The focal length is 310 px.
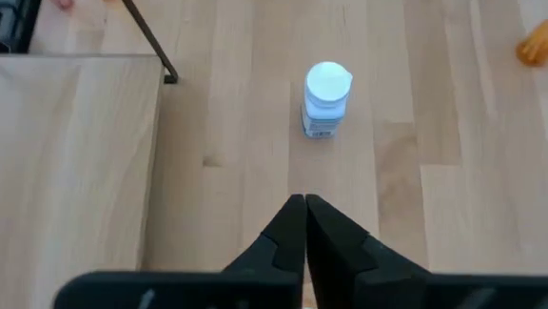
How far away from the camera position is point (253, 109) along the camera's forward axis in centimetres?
35.7

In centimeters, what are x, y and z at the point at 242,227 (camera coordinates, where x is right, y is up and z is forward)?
(-3.3, -7.6, 32.1)

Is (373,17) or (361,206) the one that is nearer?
(361,206)

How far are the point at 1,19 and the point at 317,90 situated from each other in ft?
1.30

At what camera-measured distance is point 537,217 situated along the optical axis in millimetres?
315

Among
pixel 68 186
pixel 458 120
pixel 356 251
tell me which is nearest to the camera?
pixel 356 251

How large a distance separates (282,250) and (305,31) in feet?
1.19

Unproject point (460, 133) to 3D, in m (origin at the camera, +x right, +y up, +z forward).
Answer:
(0.209, 0.024, 0.343)

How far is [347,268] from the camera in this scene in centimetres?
6.0

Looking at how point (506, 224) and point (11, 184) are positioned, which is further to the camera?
point (506, 224)

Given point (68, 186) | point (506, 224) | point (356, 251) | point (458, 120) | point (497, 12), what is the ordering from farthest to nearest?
point (497, 12) > point (458, 120) > point (506, 224) > point (68, 186) > point (356, 251)

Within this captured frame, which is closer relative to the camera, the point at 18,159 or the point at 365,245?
the point at 365,245

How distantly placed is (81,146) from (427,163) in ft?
1.17

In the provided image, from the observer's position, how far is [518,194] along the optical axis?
32.3 cm

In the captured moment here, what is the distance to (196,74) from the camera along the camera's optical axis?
372mm

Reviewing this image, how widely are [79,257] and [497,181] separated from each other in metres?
0.42

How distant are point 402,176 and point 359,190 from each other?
50 millimetres

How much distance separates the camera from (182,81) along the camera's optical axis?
370 mm

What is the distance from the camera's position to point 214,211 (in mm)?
326

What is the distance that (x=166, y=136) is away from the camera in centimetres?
35.1

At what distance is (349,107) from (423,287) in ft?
1.09

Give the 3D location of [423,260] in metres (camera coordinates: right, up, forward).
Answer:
(0.151, -0.107, 0.307)

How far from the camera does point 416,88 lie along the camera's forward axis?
360 mm
